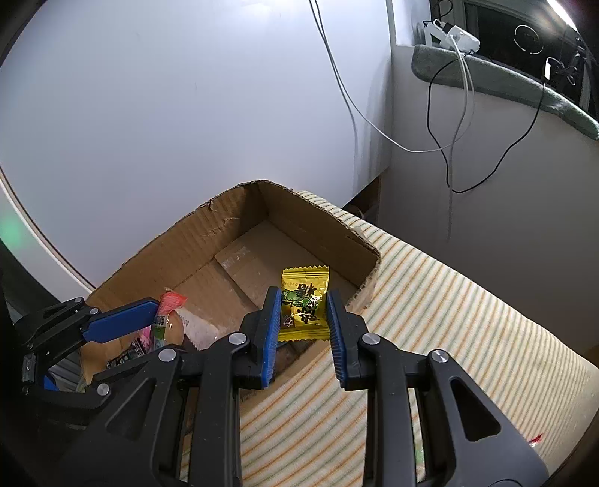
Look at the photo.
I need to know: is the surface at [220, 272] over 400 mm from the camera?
No.
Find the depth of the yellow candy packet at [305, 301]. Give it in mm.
About 117 mm.
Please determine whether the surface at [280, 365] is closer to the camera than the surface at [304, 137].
Yes.
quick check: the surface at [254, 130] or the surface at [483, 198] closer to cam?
The surface at [254, 130].
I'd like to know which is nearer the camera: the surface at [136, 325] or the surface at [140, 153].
The surface at [136, 325].
